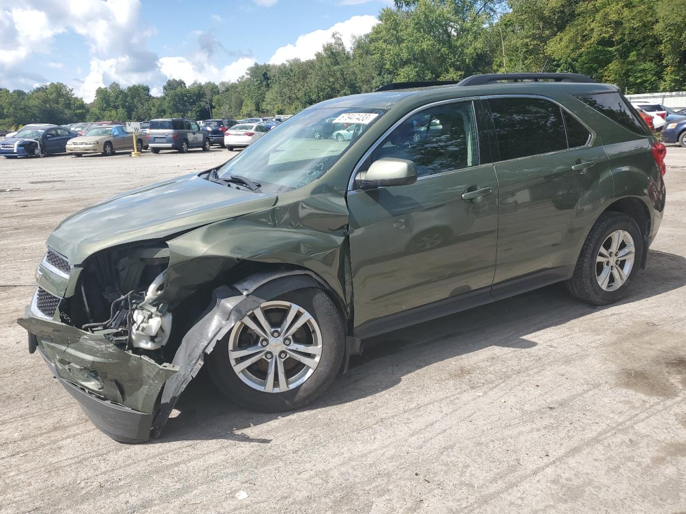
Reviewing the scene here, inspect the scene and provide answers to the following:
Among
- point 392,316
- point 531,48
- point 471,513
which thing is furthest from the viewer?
point 531,48

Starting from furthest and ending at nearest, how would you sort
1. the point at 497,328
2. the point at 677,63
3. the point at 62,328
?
the point at 677,63 > the point at 497,328 > the point at 62,328

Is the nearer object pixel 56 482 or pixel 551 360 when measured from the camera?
pixel 56 482

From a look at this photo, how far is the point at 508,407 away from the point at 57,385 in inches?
113

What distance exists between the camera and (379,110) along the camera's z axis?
157 inches

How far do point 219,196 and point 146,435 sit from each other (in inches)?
57.9

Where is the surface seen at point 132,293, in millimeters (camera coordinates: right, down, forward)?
(-1190, 207, 3320)

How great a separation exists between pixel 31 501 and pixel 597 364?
342cm

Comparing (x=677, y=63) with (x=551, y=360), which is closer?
(x=551, y=360)

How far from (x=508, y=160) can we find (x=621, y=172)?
1218 millimetres

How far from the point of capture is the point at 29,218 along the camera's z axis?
33.3 feet

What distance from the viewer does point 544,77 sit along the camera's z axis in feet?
15.9

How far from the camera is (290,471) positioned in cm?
290

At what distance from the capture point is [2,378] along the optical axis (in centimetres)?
397

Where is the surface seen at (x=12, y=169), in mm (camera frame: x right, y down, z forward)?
(-11840, -3140, 21078)

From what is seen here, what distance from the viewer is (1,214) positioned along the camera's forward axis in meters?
10.6

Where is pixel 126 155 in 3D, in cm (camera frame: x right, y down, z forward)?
(-1080, -509, 2931)

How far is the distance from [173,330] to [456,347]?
2.06m

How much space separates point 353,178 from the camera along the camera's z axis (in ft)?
12.0

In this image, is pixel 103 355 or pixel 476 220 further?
pixel 476 220

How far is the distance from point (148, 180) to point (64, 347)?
13650 millimetres

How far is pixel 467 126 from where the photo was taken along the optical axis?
13.6 ft

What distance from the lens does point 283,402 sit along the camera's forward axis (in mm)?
3434
